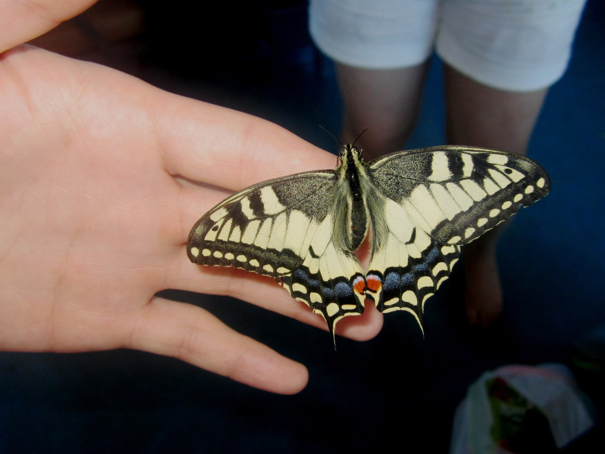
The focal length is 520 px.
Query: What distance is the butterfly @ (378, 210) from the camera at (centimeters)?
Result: It's roughly 10.7 cm from the lens.
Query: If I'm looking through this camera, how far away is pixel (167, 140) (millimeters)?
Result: Roughly 102 mm from the viewpoint.
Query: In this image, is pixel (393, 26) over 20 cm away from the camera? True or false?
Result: False
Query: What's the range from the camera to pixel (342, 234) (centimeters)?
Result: Roughly 10.7 cm.
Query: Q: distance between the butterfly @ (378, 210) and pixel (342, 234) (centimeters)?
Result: Best guess: 0.9 cm.
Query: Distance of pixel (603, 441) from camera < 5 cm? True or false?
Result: False
